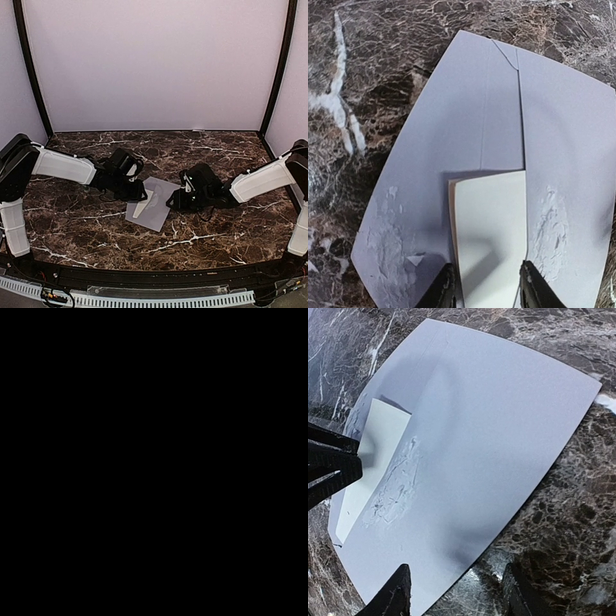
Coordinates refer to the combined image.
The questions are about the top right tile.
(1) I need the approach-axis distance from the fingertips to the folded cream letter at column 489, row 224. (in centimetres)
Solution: 1.6 cm
